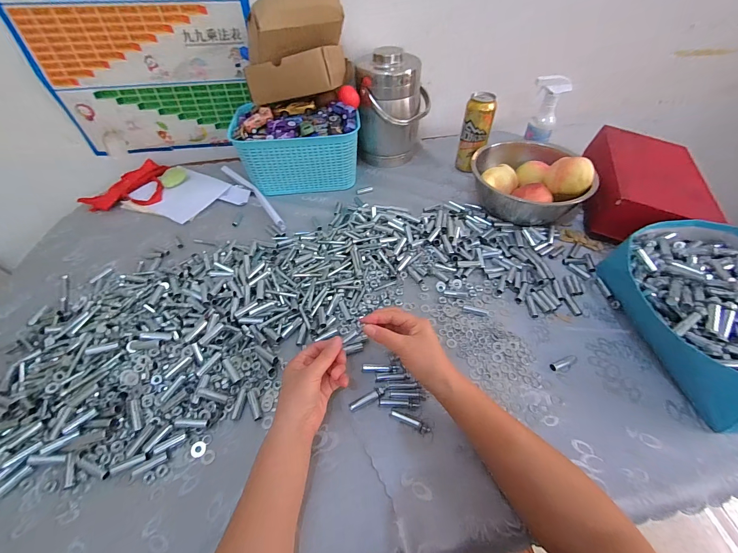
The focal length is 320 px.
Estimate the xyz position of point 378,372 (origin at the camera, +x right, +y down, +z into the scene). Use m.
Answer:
(0.013, 0.138, 0.454)

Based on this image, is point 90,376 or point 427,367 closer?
point 427,367

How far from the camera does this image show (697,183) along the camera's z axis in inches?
24.68

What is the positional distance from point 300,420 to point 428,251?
0.37 m

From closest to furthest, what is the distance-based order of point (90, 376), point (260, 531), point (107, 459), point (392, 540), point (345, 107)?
point (260, 531) → point (392, 540) → point (107, 459) → point (90, 376) → point (345, 107)

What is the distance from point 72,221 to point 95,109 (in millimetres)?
272

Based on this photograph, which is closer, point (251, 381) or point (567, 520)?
point (567, 520)

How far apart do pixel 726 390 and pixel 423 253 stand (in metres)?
0.43

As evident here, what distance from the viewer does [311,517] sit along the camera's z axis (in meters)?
0.35

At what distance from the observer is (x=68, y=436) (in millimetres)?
393

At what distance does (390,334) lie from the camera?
390mm

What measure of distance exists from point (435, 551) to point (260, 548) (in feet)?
0.59

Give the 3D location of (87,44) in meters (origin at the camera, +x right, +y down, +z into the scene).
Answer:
(-0.587, -0.484, 0.661)

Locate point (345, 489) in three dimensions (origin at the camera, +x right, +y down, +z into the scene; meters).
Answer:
(-0.027, 0.248, 0.368)

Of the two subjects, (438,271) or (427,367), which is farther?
(438,271)

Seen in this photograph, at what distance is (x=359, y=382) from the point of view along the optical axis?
447 mm

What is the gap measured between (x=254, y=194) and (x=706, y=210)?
907 mm

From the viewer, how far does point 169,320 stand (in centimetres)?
48.9

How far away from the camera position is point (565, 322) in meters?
0.51

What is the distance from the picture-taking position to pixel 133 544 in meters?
0.34

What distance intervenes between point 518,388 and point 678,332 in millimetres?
211

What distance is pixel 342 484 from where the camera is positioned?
372 mm

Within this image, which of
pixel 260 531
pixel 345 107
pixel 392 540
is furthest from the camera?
pixel 345 107
